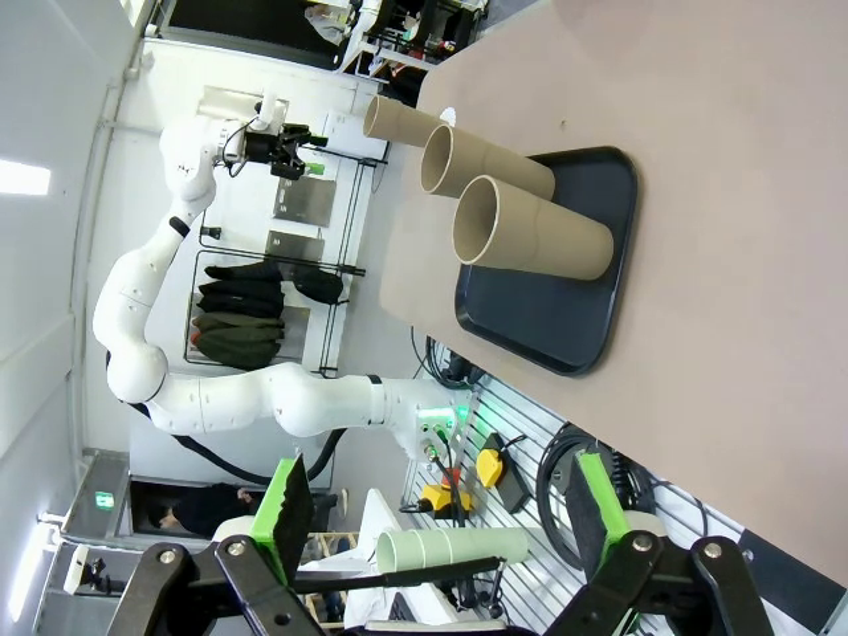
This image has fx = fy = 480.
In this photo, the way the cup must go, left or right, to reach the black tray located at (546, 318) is right.
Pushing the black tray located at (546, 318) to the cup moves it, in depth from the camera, farther
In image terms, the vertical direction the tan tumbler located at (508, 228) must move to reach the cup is up.
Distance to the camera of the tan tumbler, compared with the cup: closer.
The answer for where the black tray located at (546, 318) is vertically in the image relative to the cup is down.
